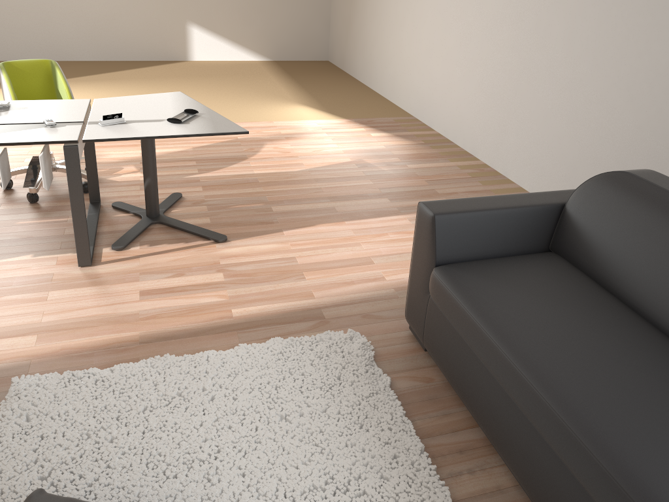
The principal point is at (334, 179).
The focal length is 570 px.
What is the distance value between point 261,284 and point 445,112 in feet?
10.3

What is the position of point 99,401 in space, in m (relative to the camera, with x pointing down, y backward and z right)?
(0.81, -2.09, -0.86)

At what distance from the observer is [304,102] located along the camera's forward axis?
21.2 feet

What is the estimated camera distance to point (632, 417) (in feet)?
5.12

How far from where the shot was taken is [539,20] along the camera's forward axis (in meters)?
4.08

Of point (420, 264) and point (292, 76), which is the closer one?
point (420, 264)

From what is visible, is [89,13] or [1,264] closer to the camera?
[1,264]

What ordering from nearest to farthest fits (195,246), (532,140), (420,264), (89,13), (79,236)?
(420,264), (79,236), (195,246), (532,140), (89,13)

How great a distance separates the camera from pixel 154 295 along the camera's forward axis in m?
2.80

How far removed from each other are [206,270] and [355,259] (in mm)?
823

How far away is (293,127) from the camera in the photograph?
5.53 m

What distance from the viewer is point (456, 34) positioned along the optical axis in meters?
5.18

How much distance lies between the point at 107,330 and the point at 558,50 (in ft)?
10.7

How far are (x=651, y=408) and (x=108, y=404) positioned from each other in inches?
70.0

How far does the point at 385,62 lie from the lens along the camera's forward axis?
6.78 m

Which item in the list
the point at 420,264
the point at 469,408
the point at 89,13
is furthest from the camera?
the point at 89,13

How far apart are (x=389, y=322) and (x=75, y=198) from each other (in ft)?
5.42

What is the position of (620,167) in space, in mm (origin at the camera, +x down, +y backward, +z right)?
(-77, -3450, 1719)

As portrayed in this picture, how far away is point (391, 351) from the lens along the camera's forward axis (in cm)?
251

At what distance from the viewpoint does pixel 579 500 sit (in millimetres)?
1557

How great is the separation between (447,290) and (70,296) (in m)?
1.80

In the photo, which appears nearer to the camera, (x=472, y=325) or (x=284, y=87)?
(x=472, y=325)

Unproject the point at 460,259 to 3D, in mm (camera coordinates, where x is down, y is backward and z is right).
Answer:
(324, -2347, 513)
